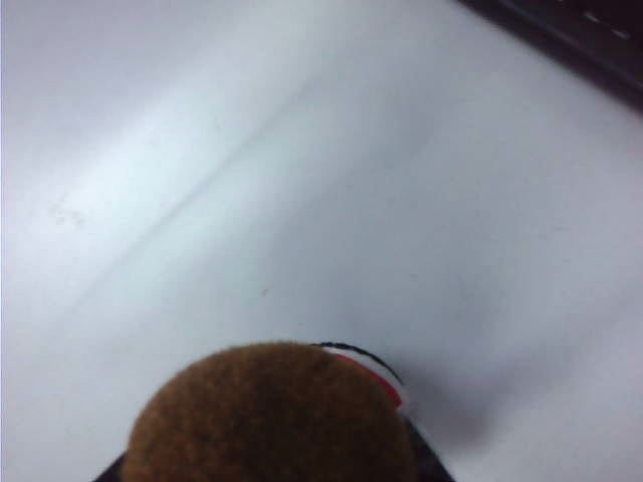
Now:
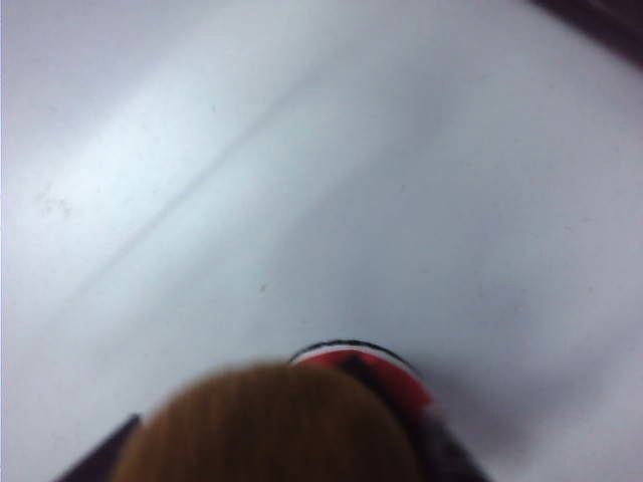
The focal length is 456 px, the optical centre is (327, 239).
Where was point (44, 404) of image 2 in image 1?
[54, 401]
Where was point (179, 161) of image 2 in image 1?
[182, 174]
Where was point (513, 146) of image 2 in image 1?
[489, 161]
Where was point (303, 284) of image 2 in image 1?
[297, 288]
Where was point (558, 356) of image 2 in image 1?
[530, 355]
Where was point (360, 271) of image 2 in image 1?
[349, 276]
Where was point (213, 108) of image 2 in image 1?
[214, 126]
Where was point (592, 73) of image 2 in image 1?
[560, 95]
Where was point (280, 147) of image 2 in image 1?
[276, 161]
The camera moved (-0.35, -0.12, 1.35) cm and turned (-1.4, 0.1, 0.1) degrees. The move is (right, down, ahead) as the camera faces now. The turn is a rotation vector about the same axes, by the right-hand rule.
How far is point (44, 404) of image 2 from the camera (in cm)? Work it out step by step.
Same point in image 1: (54, 401)
Lens distortion: small
With the camera's turn undone = (54, 401) rotated by (1.4, -0.1, -0.1) degrees = (55, 389)
Disparity in y = 389 - 404 = -15 px
Pixels from centre = 389 - 239 = 150 px
Depth = (focal length * move down - pixels from centre * move ahead) / disparity = (456 * (-0.12) - 150 * 1.35) / (-15) = (-54.72 - 202.5) / (-15) = -257.22 / (-15) = 17.1 cm
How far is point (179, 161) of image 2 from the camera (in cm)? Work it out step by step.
Same point in image 1: (182, 174)
Lens distortion: small
With the camera's turn undone = (182, 174) rotated by (1.4, -0.1, -0.1) degrees = (180, 163)
Disparity in y = 163 - 161 = 2 px, too small to triangulate
Depth ≈ 17.6 cm
